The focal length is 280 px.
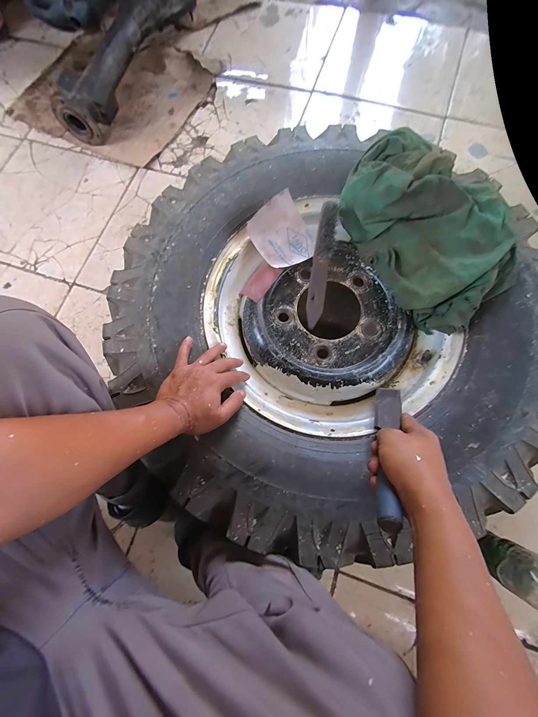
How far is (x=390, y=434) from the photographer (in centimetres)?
30.7

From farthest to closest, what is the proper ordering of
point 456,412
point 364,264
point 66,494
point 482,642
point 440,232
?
point 364,264, point 440,232, point 456,412, point 66,494, point 482,642

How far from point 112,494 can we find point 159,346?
258mm

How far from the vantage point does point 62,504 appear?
0.23 m

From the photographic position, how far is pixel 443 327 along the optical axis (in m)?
0.45

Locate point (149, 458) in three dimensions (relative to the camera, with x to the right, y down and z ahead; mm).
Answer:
(-176, 147, 405)

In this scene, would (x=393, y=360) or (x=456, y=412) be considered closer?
(x=456, y=412)

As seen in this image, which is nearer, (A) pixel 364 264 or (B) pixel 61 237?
(A) pixel 364 264

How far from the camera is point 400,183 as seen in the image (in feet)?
1.42

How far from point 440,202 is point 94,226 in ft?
2.69

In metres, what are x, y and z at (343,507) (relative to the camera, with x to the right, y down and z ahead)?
(0.100, 0.201, 0.371)

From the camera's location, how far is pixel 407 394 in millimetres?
469

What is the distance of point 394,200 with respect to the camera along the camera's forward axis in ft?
1.45

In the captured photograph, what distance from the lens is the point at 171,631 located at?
0.24m

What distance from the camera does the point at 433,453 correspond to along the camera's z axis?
27.8 centimetres

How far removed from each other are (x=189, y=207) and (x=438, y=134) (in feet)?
2.64

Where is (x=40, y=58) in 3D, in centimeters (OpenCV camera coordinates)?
(-80.5, -105.6, 97.2)

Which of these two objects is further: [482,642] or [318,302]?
[318,302]

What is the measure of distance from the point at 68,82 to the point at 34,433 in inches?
42.45

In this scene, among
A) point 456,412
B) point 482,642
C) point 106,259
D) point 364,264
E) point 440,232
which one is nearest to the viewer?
point 482,642

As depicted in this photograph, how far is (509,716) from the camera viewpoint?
0.14 metres

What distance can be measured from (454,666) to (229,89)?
4.186 feet

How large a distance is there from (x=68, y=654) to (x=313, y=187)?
2.247 feet
